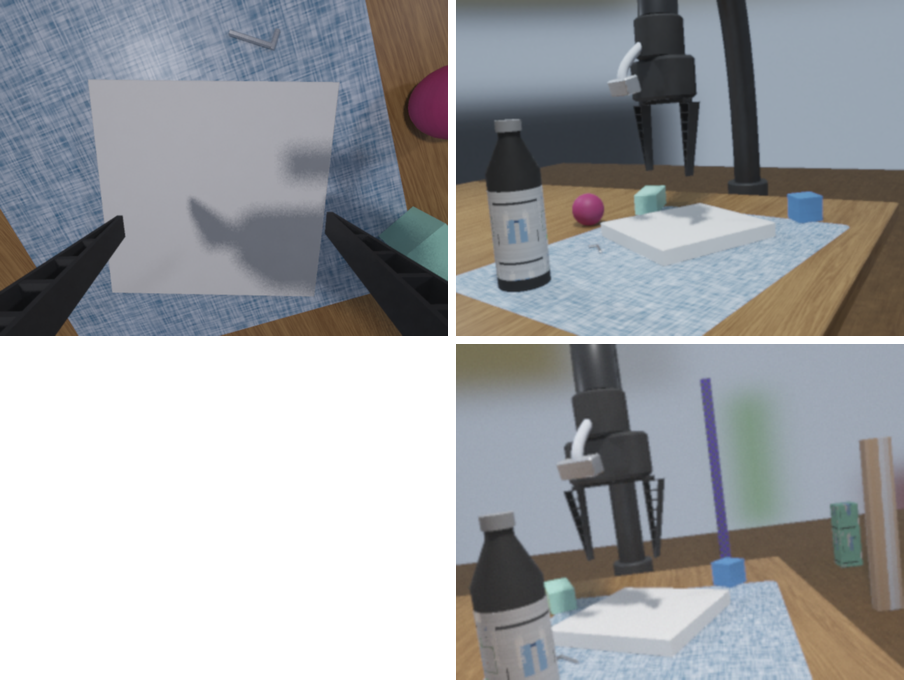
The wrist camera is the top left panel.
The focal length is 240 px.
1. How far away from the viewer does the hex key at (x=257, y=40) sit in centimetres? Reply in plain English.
I'd estimate 19.9 cm.
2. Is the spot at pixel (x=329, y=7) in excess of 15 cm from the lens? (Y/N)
Y
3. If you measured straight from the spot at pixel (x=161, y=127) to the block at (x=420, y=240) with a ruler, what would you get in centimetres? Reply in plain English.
Around 23.7 cm, point to point.
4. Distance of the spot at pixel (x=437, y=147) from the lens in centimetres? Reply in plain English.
It's about 22.2 cm away.
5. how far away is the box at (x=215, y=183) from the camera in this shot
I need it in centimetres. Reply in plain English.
Approximately 20.9 cm.
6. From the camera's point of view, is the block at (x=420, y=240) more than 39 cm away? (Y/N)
N
